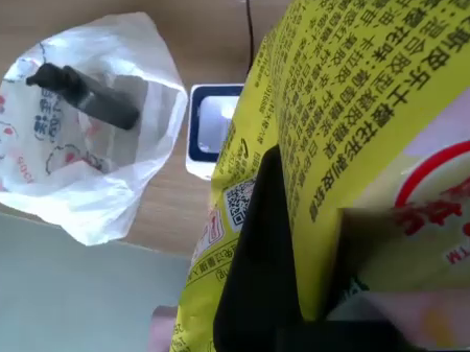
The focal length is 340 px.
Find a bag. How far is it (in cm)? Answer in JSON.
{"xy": [71, 167], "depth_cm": 49.3}
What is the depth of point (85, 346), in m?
1.274
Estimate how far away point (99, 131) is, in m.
0.511
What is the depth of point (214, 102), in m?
0.404
